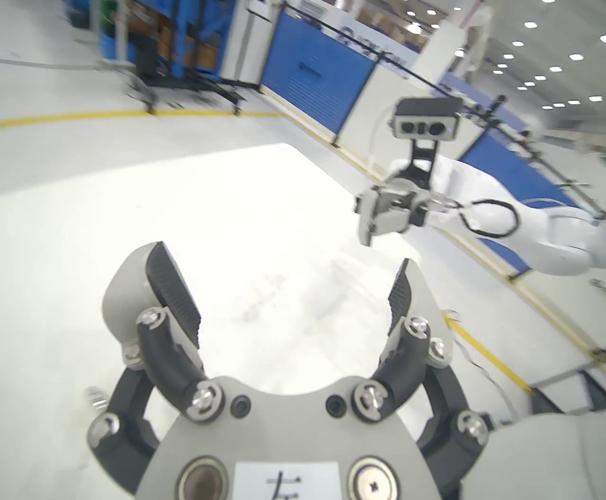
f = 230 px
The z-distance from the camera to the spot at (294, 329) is 0.34 m.
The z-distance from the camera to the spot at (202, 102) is 2.23 m.
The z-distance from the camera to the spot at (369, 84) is 2.53 m.
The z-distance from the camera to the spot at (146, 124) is 1.63 m.
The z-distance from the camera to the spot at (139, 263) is 0.08 m.
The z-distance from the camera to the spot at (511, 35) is 3.78 m.
